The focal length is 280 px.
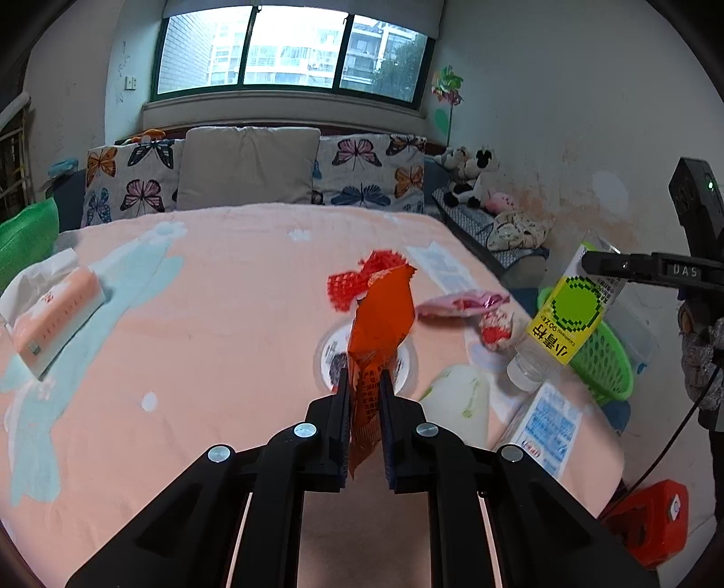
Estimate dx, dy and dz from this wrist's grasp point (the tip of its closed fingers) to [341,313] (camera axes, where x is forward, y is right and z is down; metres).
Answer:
(0.195, -0.022, -0.029)

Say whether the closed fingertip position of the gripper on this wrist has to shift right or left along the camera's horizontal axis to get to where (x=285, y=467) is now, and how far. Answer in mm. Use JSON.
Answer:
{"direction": "left", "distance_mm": 18}

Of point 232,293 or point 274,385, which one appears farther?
point 232,293

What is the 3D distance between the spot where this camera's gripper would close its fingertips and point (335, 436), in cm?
5.9

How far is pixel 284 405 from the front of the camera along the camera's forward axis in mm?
222

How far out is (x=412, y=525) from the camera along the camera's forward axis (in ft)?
0.515

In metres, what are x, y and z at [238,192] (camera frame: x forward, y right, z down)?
(0.970, -0.488, -0.460)

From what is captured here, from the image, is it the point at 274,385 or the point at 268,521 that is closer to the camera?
the point at 268,521

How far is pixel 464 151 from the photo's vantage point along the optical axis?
4.479 feet

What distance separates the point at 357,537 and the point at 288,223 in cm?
48.2

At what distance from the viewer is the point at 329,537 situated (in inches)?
5.63

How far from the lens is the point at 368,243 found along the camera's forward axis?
18.66 inches

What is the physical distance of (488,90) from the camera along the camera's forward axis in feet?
3.660

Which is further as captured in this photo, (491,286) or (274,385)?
(491,286)

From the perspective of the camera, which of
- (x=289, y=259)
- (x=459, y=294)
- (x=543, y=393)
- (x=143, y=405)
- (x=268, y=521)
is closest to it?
(x=268, y=521)

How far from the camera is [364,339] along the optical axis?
0.103m

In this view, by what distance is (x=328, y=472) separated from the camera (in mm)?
60

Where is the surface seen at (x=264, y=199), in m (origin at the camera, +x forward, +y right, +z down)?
(1.015, -0.385, -0.438)

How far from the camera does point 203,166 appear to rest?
0.896 m

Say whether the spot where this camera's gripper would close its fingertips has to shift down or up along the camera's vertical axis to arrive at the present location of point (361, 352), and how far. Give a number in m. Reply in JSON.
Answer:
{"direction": "up", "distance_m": 0.018}

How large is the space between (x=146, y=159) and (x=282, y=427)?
119.9 centimetres

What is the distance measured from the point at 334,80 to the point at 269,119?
1.881ft

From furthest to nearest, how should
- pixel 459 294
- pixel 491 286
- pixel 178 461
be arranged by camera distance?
1. pixel 491 286
2. pixel 459 294
3. pixel 178 461

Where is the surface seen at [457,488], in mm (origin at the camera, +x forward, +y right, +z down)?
(49, 21, 40)

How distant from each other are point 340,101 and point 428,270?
70.27 inches

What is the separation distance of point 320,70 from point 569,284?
2.166 meters

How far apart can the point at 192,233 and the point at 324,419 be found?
1.531 feet
